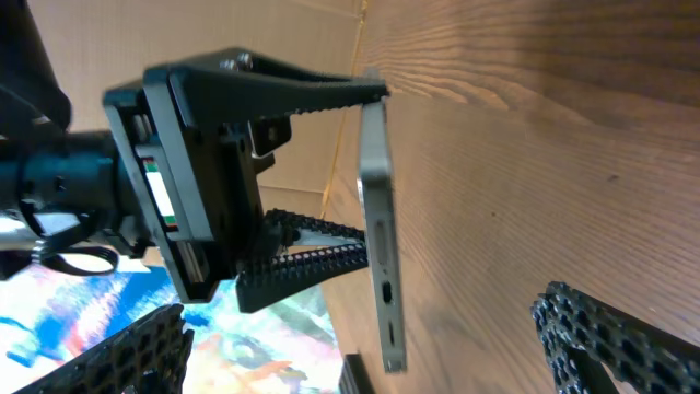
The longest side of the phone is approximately 9.5 cm.
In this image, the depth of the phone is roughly 9.6 cm.
